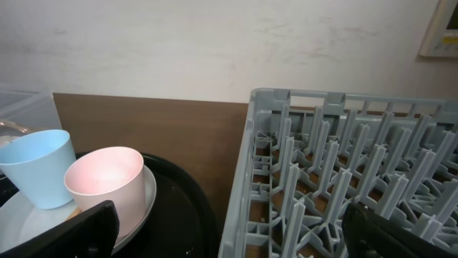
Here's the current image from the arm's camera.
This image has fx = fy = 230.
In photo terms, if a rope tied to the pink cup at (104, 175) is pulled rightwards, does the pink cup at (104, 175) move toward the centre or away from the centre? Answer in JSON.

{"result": "toward the centre"}

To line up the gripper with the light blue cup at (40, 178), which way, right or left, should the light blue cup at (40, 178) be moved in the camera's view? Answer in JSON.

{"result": "right"}

